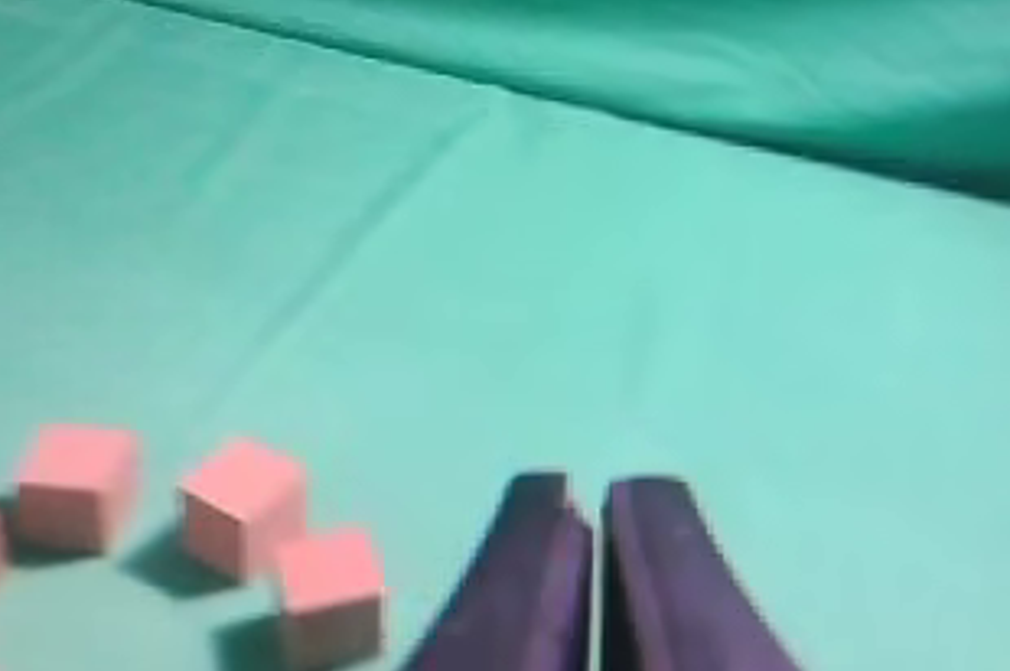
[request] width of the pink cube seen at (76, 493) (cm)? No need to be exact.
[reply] I'd say 4 centimeters.
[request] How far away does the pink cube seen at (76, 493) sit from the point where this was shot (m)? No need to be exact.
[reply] Somewhere near 0.52 meters.
